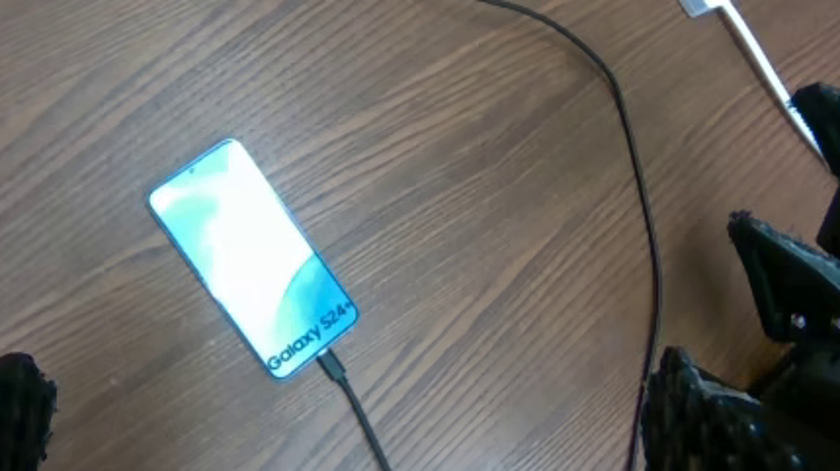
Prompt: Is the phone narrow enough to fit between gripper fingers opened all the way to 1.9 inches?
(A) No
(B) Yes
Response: (A)

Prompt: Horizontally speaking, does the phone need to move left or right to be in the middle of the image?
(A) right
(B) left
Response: (A)

